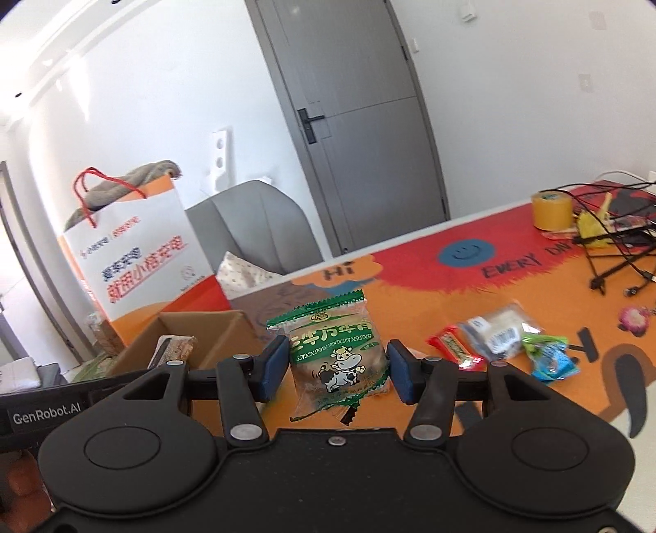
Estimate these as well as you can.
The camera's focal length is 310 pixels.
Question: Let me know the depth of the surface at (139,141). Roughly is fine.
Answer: 160 centimeters.

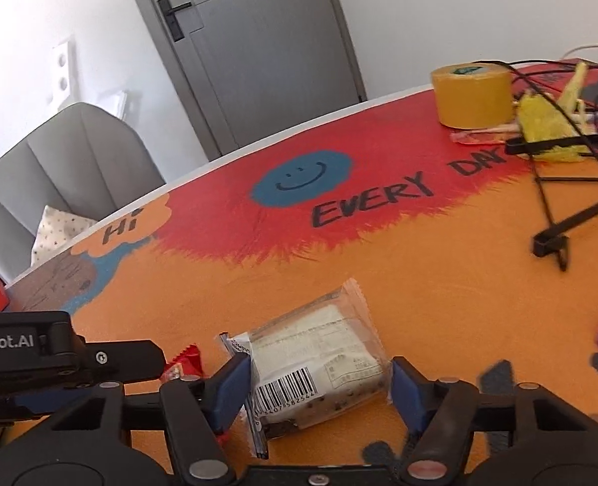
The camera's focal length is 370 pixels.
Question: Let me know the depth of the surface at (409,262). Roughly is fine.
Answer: 21 centimeters.

